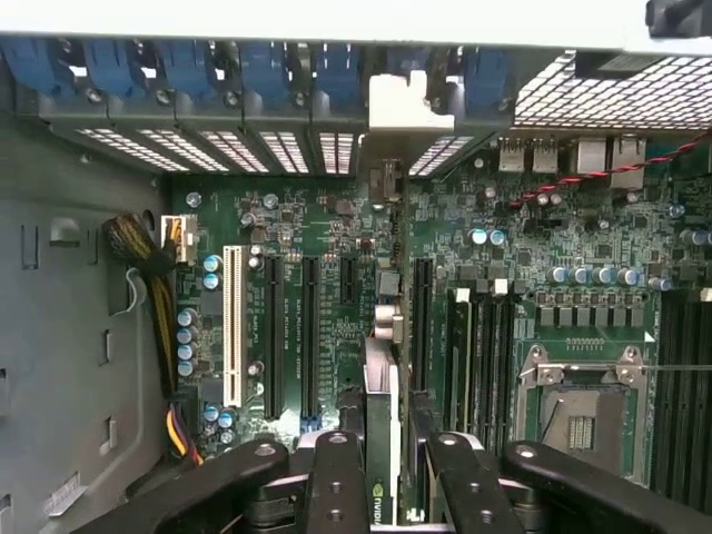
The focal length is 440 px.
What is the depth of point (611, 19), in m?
0.092
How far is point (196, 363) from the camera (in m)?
0.240
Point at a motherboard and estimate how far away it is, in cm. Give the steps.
Position in the image: (535, 297)
Edges: (178, 303), (660, 316)
Apparent size = sqrt((660 - 178)^2 + (316 - 303)^2) = 482 px
True size ≈ 27.3 cm
Depth = focal length * true size / apparent size = 440 * 27.3 / 482 = 24.9 cm
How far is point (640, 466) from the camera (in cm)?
25.3
